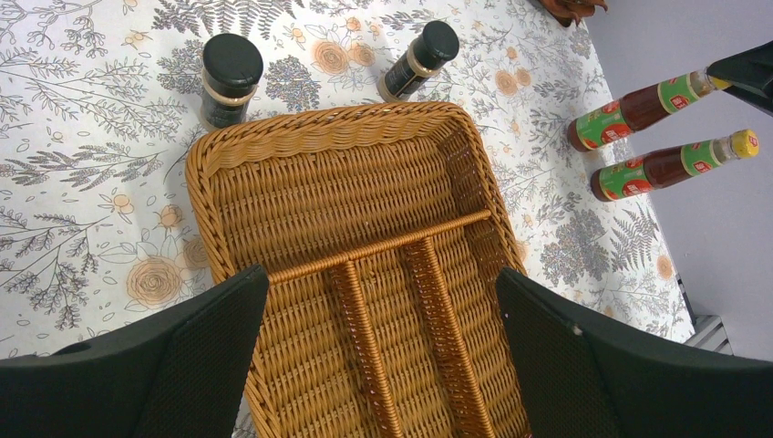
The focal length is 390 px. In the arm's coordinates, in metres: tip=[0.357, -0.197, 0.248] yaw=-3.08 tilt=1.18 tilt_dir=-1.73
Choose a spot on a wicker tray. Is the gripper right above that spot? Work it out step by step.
Wicker tray: pixel (345, 195)
Spot straight below the gripper: (264, 300)
Error right in the picture: about 0.072 m
Error up in the picture: about 0.108 m
Picture right, in the arm's axes = (cos(yaw), sin(yaw)) = (cos(-3.08), sin(-3.08)) = (-0.998, -0.062)
Picture up, in the arm's axes = (-sin(yaw), cos(yaw)) = (0.062, -0.998)
Move = error right * picture right + error up * picture up = 0.072 * (-0.998, -0.062) + 0.108 * (0.062, -0.998) = (-0.065, -0.112) m
Target = tip + move = (0.357, -0.197) + (-0.065, -0.112) = (0.292, -0.309) m
Distance to move = sqrt((-0.065)^2 + (-0.112)^2) = 0.129 m
Lined up (within 0.02 m)? 0.129 >= 0.02, so no
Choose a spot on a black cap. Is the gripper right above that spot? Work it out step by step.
Black cap: pixel (231, 55)
Spot straight below the gripper: (264, 300)
Error right in the picture: about -0.055 m
Error up in the picture: about 0.166 m
Picture right, in the arm's axes = (cos(yaw), sin(yaw)) = (cos(-3.08), sin(-3.08)) = (-0.998, -0.062)
Picture up, in the arm's axes = (-sin(yaw), cos(yaw)) = (0.062, -0.998)
Move = error right * picture right + error up * picture up = -0.055 * (-0.998, -0.062) + 0.166 * (0.062, -0.998) = (0.065, -0.162) m
Target = tip + move = (0.357, -0.197) + (0.065, -0.162) = (0.422, -0.359) m
Distance to move = sqrt(0.065^2 + (-0.162)^2) = 0.175 m
Lined up (within 0.02 m)? 0.175 >= 0.02, so no
